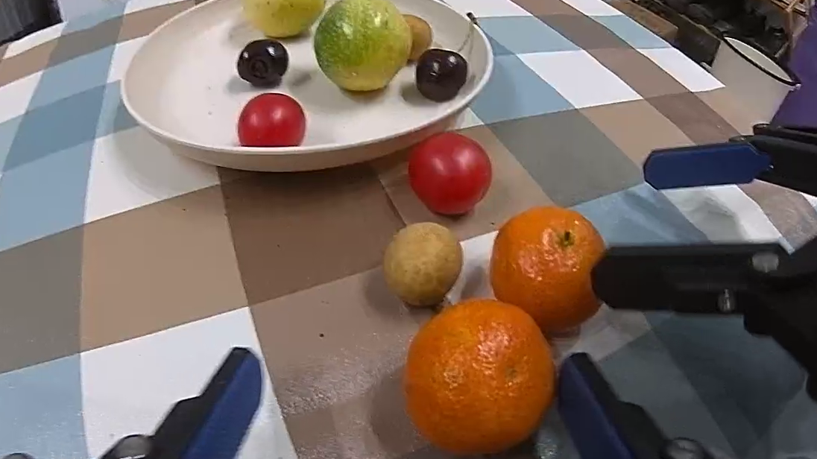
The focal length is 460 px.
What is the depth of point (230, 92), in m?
0.223
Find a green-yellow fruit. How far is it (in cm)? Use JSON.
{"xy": [360, 44], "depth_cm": 19.3}
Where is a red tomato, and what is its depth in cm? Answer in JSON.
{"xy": [269, 121], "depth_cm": 17.0}
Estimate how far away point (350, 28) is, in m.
0.192
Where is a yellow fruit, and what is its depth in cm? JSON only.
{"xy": [283, 1], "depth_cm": 23.7}
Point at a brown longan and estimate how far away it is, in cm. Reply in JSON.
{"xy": [423, 264], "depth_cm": 13.8}
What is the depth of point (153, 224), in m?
0.166
